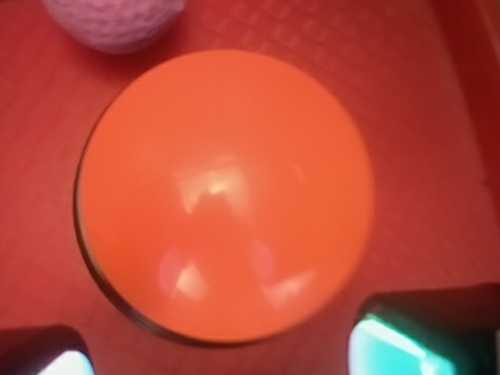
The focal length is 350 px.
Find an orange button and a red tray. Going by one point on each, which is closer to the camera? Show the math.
Orange button: at (225, 184), depth ≈ 8.1 cm
Red tray: at (409, 44), depth ≈ 12.8 cm
Comparison: 8.1 < 12.8
Closer: orange button
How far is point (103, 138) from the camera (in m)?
0.079
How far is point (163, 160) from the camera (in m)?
0.080
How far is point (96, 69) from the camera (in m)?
0.114
